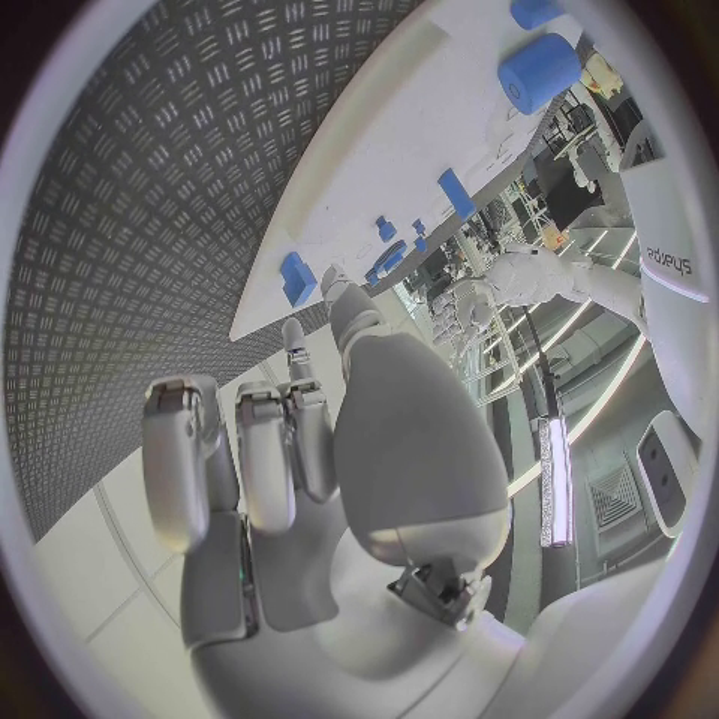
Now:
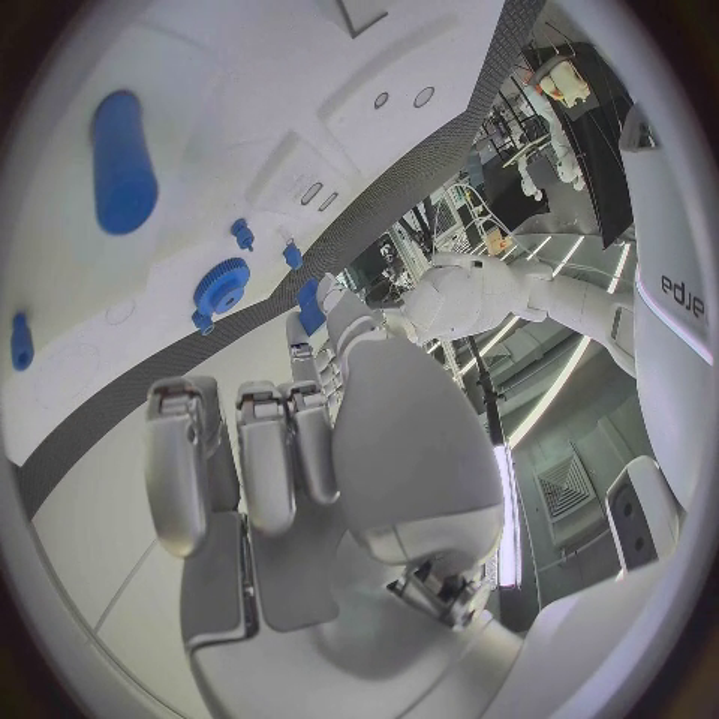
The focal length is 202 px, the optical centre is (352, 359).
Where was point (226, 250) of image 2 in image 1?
[399, 236]
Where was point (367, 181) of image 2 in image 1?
hidden
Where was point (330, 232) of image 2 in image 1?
[433, 232]
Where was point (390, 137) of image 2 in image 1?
[484, 178]
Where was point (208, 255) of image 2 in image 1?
[394, 237]
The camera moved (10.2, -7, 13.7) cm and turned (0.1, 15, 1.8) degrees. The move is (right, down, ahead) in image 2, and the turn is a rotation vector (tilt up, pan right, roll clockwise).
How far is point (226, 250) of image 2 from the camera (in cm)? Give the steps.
In image 1: (399, 236)
Lens distortion: too large to triangulate
Depth by eye ≈ 14.8 cm
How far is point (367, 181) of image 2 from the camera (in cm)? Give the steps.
In image 1: hidden, so can't triangulate
Depth by eye ≈ 21.8 cm
